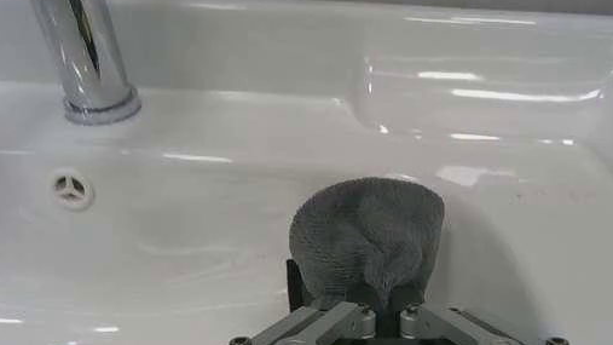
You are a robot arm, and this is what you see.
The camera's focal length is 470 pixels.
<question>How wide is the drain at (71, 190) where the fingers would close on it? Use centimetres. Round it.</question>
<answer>3 cm</answer>
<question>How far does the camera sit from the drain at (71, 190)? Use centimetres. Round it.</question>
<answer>31 cm</answer>
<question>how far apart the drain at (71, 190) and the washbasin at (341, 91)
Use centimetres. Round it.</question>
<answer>20 cm</answer>
